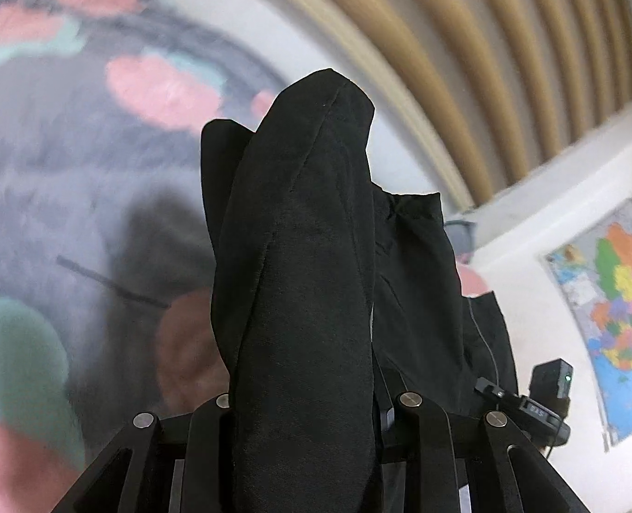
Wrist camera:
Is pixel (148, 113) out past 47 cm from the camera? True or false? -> false
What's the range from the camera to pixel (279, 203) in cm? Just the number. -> 9.8
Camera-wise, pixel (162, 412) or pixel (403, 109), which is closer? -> pixel (162, 412)
